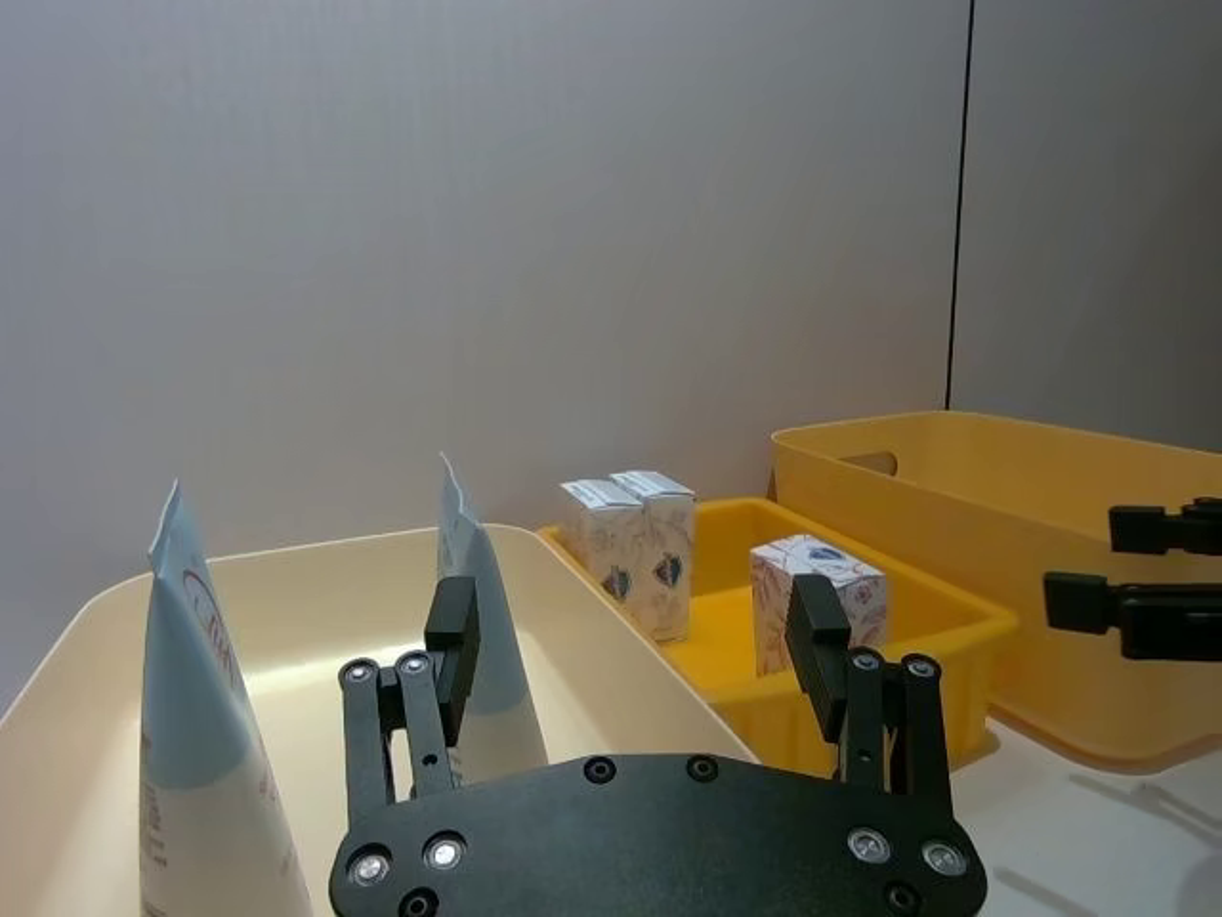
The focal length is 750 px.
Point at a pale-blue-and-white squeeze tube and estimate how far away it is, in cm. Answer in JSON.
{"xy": [218, 854], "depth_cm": 19.9}
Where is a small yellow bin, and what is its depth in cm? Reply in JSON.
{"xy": [757, 711], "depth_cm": 29.9}
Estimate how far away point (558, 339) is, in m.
0.498
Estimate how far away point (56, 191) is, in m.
0.382
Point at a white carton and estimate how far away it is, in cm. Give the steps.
Pixel: (659, 602)
Opposite edges: (651, 472), (672, 639)
Span in pixels = sqrt((672 - 651)**2 + (639 - 472)**2) = 168 px
True span ~ 10.8 cm
Distance from the camera = focal length * true span / span in pixels = 750 * 10.8 / 168 = 48.2 cm
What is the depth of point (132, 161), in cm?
39.1
